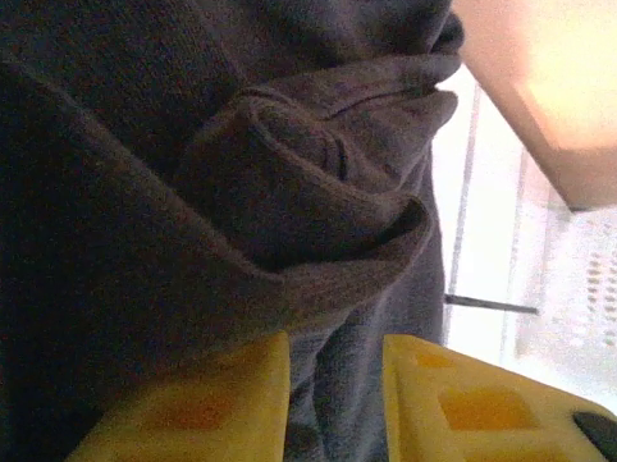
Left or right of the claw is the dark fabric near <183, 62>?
Left
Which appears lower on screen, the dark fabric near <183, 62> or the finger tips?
The finger tips
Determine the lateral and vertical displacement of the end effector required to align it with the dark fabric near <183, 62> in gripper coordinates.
Left 27mm; up 50mm
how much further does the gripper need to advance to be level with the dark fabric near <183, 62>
19mm
